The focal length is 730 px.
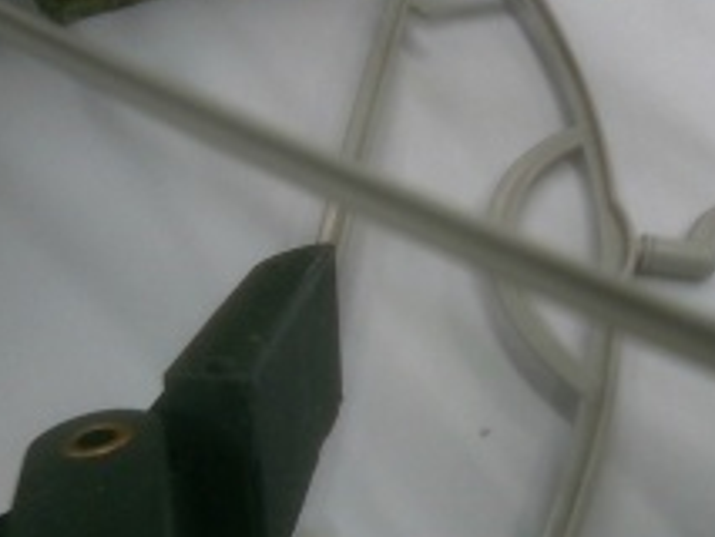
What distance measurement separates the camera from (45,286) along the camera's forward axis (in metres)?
0.255

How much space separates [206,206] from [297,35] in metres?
0.103

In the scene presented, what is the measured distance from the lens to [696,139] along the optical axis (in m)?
0.282

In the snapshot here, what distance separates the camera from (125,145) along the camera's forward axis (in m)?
0.291

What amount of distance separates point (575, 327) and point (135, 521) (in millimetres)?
195

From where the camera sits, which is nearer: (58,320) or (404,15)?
(58,320)

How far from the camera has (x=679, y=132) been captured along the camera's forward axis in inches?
11.17

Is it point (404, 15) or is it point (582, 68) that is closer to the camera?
point (582, 68)

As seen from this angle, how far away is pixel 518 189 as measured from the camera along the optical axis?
262 mm

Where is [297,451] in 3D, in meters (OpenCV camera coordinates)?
(-0.006, 0.020, 0.084)

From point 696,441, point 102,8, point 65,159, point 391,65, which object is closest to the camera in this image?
point 696,441

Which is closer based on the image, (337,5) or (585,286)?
(585,286)

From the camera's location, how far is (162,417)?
72 mm

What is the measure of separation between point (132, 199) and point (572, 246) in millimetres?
158

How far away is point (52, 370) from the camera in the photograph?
0.236 meters

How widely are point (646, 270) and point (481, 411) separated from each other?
0.077m

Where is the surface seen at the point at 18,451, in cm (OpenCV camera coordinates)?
(-9.2, 5.1, 22.1)

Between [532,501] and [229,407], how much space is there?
15.3 cm

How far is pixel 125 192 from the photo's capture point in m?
0.278

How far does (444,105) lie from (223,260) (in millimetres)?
111

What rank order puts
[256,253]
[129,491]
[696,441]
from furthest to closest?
1. [256,253]
2. [696,441]
3. [129,491]

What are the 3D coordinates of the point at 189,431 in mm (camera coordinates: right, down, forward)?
(-15, 15, 72)

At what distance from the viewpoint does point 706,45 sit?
1.046ft
